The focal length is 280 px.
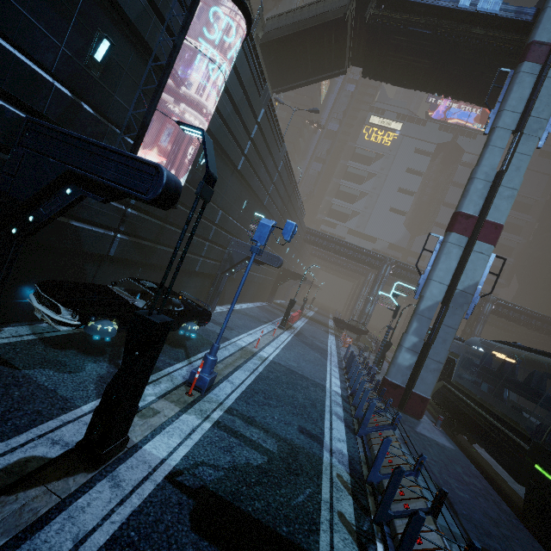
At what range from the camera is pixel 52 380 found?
19.3ft

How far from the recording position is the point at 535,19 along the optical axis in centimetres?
1463

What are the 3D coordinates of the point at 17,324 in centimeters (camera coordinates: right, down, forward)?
(-691, 130, 739)

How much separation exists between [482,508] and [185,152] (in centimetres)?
1521

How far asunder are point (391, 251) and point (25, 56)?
8104cm

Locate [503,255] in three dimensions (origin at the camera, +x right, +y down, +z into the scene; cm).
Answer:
(5987, -532, 7244)

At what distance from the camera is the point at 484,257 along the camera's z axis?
1318 centimetres

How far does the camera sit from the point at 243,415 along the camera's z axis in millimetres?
7535

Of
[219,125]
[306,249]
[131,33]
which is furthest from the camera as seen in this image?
[306,249]

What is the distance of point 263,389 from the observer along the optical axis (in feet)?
31.7

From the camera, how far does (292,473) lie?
6.09 m

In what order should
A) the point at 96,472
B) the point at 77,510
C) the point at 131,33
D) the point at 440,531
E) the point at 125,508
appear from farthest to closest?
the point at 131,33 → the point at 440,531 → the point at 96,472 → the point at 125,508 → the point at 77,510

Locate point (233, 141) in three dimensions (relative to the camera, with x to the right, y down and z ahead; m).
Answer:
(-2.03, -6.51, 13.40)

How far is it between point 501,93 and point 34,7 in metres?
18.5

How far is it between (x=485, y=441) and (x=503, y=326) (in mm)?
50171

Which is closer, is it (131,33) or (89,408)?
(89,408)

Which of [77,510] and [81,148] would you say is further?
[81,148]

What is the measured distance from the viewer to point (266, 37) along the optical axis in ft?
59.2

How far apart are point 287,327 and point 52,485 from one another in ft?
66.2

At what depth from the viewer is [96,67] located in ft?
22.2

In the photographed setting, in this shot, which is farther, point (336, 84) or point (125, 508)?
point (336, 84)

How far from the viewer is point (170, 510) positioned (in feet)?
13.7

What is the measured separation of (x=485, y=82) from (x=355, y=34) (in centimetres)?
909
